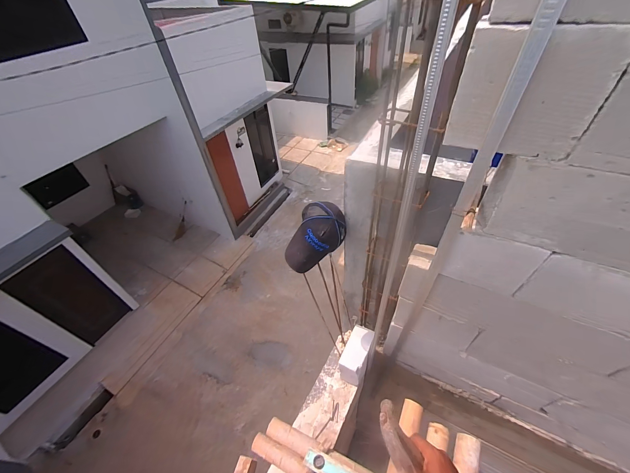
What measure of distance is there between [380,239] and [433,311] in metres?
0.31

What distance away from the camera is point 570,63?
0.41 m

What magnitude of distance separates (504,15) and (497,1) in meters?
0.02

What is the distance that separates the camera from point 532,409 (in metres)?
1.08

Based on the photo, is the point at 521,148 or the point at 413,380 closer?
the point at 521,148

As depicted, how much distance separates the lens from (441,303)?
2.992ft

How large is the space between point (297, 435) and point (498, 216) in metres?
1.16

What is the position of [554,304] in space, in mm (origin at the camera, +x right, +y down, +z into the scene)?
(621, 176, 709)

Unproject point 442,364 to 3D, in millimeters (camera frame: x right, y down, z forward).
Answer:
(545, 547, 1168)

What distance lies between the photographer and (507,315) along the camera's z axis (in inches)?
32.27

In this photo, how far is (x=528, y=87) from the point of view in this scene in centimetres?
44.6

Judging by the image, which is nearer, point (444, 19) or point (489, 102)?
point (444, 19)

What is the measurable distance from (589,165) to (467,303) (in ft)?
1.66

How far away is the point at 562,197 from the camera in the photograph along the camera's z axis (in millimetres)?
534

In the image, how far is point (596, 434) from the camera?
1.03 m

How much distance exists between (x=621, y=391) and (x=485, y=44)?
3.494ft

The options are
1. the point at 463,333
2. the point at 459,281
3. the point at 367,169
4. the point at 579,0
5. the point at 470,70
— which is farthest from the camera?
the point at 463,333

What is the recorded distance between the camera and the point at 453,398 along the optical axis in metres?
1.35

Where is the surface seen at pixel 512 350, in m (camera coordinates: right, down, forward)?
(0.667, 0.386, 0.923)

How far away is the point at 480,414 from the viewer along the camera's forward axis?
51.41 inches

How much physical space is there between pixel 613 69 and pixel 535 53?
107mm

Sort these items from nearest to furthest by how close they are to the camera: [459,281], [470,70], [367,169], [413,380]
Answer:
1. [470,70]
2. [459,281]
3. [367,169]
4. [413,380]

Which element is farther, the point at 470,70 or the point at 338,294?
the point at 338,294
